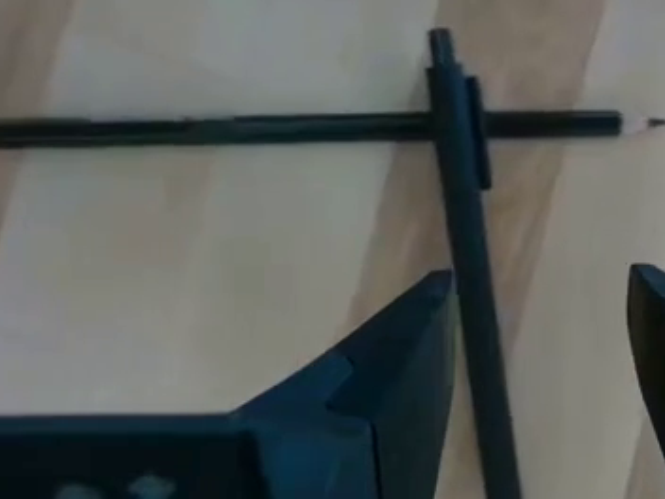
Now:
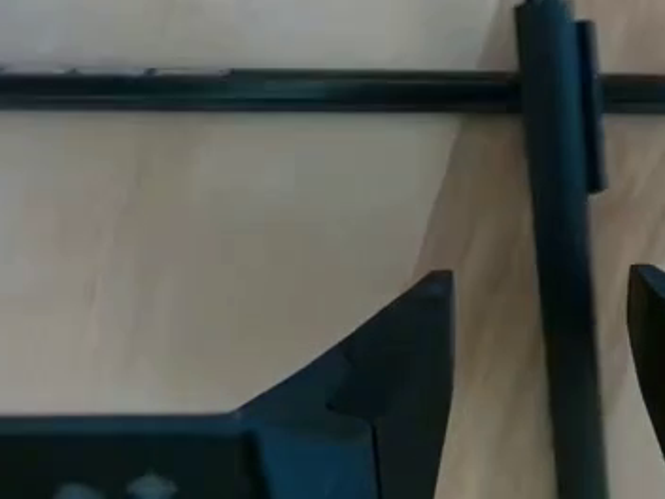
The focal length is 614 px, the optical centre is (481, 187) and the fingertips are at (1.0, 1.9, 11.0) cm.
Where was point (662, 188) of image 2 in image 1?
[536, 193]
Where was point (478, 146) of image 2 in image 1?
[405, 165]
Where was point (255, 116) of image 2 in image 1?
[253, 148]
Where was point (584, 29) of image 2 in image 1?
[472, 82]
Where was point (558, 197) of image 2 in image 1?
[463, 204]
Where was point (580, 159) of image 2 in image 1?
[472, 170]
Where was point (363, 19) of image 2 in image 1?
[326, 80]
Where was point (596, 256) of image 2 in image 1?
[491, 248]
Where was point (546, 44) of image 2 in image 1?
[447, 93]
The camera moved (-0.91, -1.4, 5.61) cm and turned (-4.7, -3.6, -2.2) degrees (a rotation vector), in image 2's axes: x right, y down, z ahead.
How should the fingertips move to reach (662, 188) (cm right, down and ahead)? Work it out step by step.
In image 1: (536, 193)
Lens distortion: small
With the camera's turn undone = (536, 193) rotated by (4.7, 3.6, 2.2) degrees = (576, 145)
Disparity in x = 576 − 662 = -86 px
Pixels from centre = 576 − 481 = 95 px
Depth = (focal length × move right − pixels from centre × move ahead) ÷ disparity = (614 × (-0.91) − 95 × 5.61) ÷ (-86) = (-558.74 − 532.95) ÷ (-86) = -1091.69 ÷ (-86) = 12.7 cm
Right of the camera = (x − centre x) × depth ÷ focal length = (662 − 481) × 12.7 ÷ 614 = 3.7 cm
Down from the camera = (y − centre y) × depth ÷ focal length = (188 − 187) × 12.7 ÷ 614 = 0.0 cm
Offset = (right, down, depth) − fingertips = (3.7, 0.0, 12.7) − (1.0, 1.9, 11.0) = (2.7, -1.9, 1.7) cm
Is that point where the fingertips would close? no
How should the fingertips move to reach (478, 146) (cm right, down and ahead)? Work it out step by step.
In image 1: (405, 165)
Lens distortion: small
With the camera's turn undone = (405, 165) rotated by (4.7, 3.6, 2.2) degrees = (445, 112)
Disparity in y = 112 − 146 = -34 px
Pixels from centre = 112 − 187 = -75 px
Depth = (focal length × move down − pixels from centre × move ahead) ÷ disparity = (614 × (-1.4) − (-75) × 5.61) ÷ (-34) = (-859.6 − (-420.75)) ÷ (-34) = -438.85 ÷ (-34) = 12.9 cm
Right of the camera = (x − centre x) × depth ÷ focal length = (478 − 481) × 12.9 ÷ 614 = -0.1 cm
Down from the camera = (y − centre y) × depth ÷ focal length = (146 − 187) × 12.9 ÷ 614 = -0.9 cm
Offset = (right, down, depth) − fingertips = (-0.1, -0.9, 12.9) − (1.0, 1.9, 11.0) = (-1.1, -2.8, 1.9) cm
Is that point where the fingertips would close? no
